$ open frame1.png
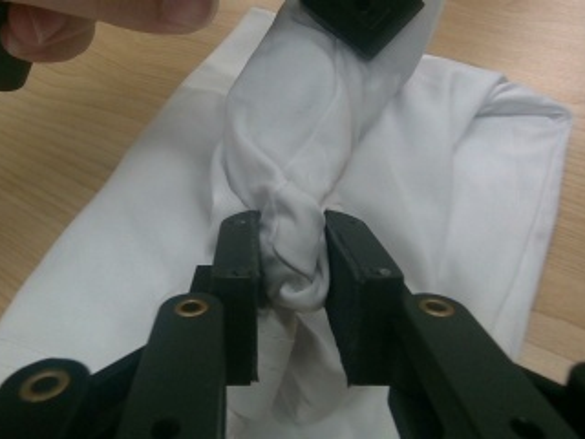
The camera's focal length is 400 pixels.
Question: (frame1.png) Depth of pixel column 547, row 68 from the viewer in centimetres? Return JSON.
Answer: {"value_cm": 20}

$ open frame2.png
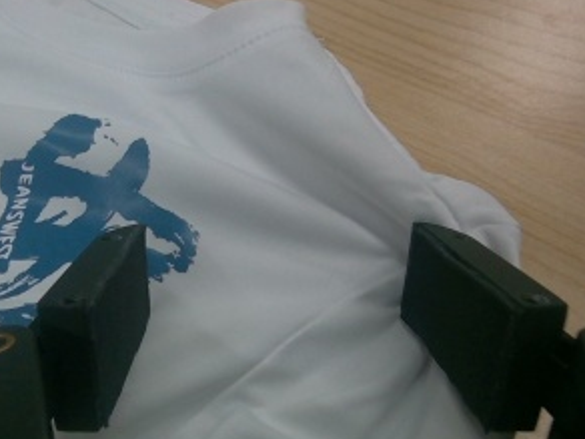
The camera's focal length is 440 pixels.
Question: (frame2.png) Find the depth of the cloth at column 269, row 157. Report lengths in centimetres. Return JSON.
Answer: {"value_cm": 11}

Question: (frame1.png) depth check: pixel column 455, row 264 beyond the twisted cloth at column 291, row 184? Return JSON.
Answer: {"value": true}

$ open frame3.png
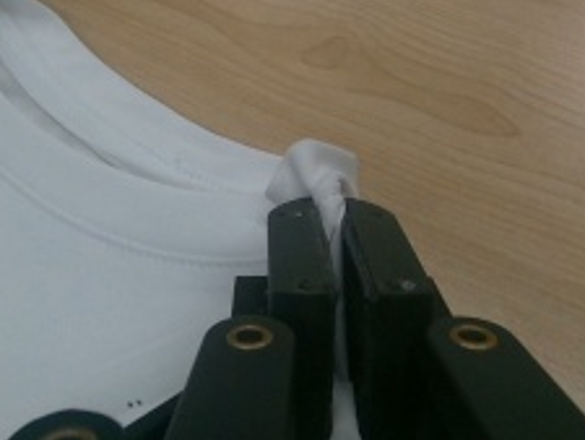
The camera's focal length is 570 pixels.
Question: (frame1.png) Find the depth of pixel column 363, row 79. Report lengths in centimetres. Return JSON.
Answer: {"value_cm": 13}

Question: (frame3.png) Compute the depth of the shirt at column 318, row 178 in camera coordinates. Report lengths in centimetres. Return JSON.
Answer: {"value_cm": 12}

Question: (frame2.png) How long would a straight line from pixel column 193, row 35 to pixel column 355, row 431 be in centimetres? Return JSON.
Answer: {"value_cm": 12}

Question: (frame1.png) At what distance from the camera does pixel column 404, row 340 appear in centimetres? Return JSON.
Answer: {"value_cm": 7}

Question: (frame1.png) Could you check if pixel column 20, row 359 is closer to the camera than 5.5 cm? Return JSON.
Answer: {"value": false}

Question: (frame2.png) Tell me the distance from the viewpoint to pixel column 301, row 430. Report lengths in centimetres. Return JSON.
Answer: {"value_cm": 8}

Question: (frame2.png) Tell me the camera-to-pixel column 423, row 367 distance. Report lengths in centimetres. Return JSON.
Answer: {"value_cm": 9}

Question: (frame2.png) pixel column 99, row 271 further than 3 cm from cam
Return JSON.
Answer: {"value": true}

